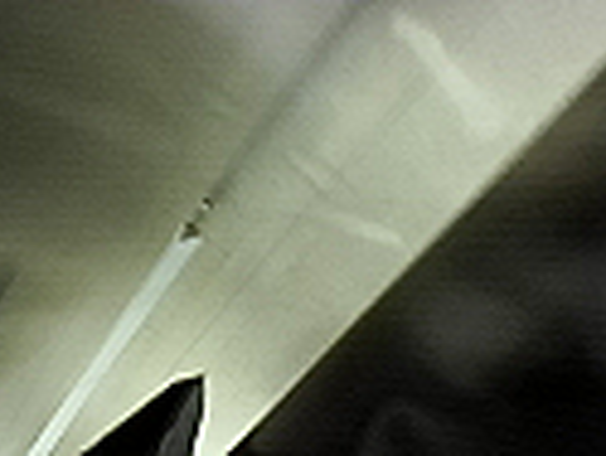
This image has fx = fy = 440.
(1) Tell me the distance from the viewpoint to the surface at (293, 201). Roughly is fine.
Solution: Around 86 cm.
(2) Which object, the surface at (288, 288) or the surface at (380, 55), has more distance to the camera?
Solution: The surface at (288, 288), I'd say.
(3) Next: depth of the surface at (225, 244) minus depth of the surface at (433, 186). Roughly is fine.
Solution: The gap is 14 cm.
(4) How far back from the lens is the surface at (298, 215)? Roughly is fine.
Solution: Estimated at 86 cm.
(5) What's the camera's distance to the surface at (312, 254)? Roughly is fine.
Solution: About 87 cm.
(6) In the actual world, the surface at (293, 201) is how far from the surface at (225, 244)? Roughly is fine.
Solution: Estimated: 18 cm.
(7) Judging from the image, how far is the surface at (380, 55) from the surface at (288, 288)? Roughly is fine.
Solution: roughly 47 cm
